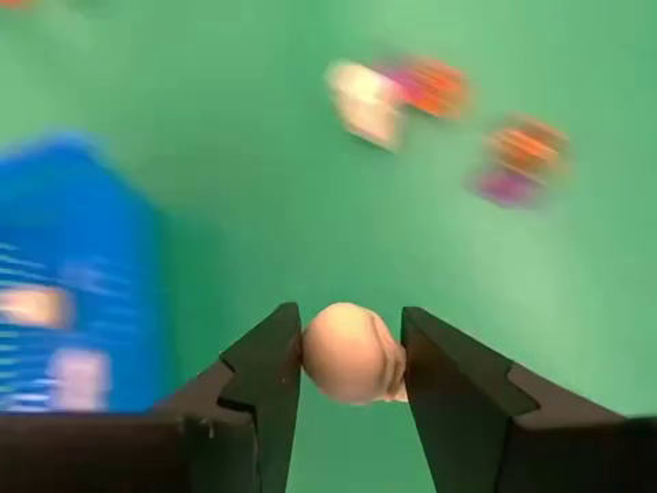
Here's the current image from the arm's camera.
Operator: From where the camera sits, does the point at column 40, row 169 lie nearer than the point at column 234, row 97?
Robot: yes
Operator: Report the point-to-point distance between the point at column 297, row 258 and the point at column 371, row 123. Round it. Answer in a sentence.
Robot: The segment joining the point at column 297, row 258 and the point at column 371, row 123 has a length of 3 inches.
Operator: What's the distance from my viewpoint to the point at column 500, row 225? Round it. Answer in a sentence.
Robot: In this image, the depth of the point at column 500, row 225 is roughly 8 inches.
Operator: At what distance from the camera does the point at column 297, row 258 appear? Round it. Answer in a sentence.
Robot: Seen from the camera, the point at column 297, row 258 lies at a depth of 8 inches.
Operator: Find the distance between the point at column 212, row 263 and the camera. Round it. Answer in a sentence.
Robot: From the lens, the point at column 212, row 263 is about 9 inches away.
Operator: How far back from the lens is the point at column 371, row 123? Round it. Answer in a sentence.
Robot: The depth at the point at column 371, row 123 is 8 inches.
Operator: Is the point at column 86, row 384 out past 5 inches from the camera?
Robot: yes
